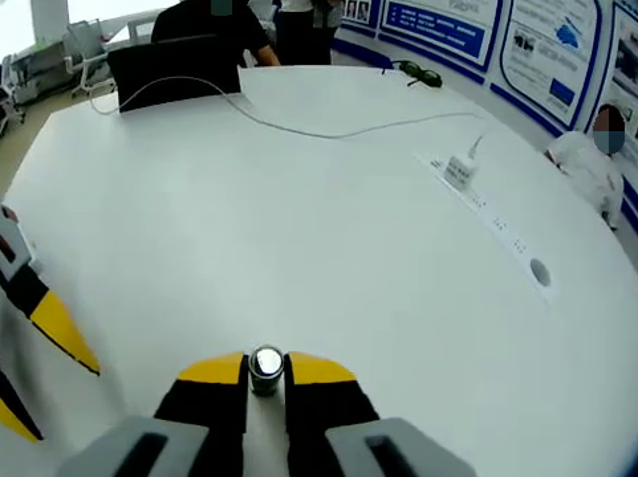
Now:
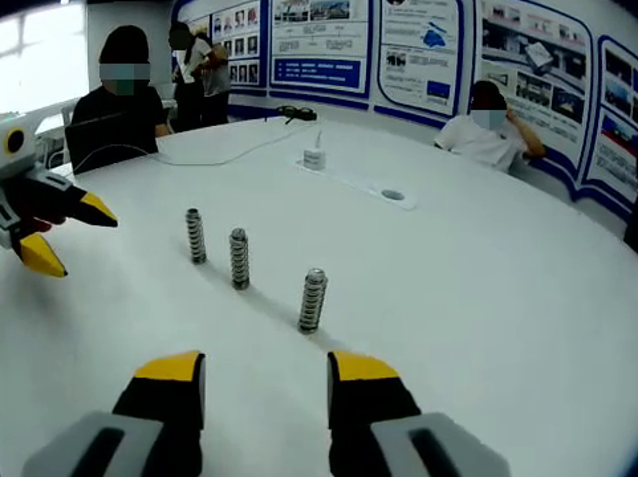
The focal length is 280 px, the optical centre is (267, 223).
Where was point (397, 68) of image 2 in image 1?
[523, 51]
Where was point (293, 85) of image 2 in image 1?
[407, 34]
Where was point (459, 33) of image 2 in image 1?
[594, 43]
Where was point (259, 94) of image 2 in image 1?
[367, 34]
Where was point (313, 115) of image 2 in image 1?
[439, 82]
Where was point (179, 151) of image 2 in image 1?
[268, 99]
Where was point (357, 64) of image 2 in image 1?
[480, 32]
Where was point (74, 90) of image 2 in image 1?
[164, 0]
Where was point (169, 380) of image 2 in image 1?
on the gripper
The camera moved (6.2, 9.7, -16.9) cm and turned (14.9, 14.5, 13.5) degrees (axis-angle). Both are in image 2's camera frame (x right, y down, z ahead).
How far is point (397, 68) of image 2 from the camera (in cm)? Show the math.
Match in image 1: (523, 51)
Lens distortion: too large to triangulate
Estimated depth ≈ 174.5 cm
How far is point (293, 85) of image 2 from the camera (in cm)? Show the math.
Match in image 1: (407, 34)
Lens distortion: too large to triangulate
Estimated depth ≈ 256.3 cm
